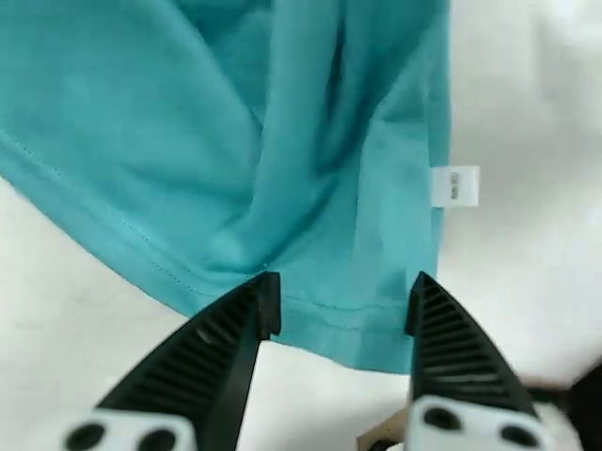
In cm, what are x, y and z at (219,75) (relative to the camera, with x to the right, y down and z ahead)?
(-3.2, -6.0, 17.1)

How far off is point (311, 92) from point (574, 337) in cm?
16.5

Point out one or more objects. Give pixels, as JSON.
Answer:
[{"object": "teal shirt", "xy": [283, 141]}]

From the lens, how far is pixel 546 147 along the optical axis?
0.563 ft

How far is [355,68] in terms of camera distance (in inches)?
6.27

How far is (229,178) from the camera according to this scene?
0.18 m

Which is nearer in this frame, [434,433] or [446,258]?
[434,433]

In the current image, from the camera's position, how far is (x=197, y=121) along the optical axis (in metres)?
0.18

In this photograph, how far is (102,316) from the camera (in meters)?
0.21

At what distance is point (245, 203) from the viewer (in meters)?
0.18

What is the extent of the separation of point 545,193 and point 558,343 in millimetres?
75

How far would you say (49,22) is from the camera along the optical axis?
6.56 inches

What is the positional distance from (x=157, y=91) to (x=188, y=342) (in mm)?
117

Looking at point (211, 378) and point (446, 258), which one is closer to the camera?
point (211, 378)

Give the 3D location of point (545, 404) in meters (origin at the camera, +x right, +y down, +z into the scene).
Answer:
(0.119, 0.087, 0.207)

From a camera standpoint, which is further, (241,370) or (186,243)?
(186,243)

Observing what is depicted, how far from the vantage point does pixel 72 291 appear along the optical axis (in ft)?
0.69

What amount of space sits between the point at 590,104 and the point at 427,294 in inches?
4.40
